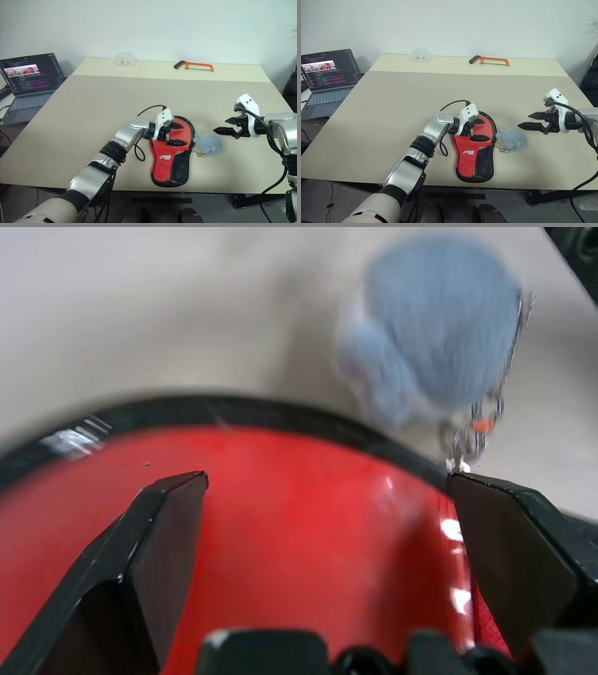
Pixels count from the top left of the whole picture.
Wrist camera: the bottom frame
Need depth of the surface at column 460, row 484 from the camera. 10.0cm
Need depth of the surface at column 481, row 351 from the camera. 12.5cm
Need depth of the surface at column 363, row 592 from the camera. 10.8cm
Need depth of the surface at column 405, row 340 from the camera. 12.6cm
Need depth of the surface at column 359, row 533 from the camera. 11.5cm
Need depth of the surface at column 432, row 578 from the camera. 10.7cm
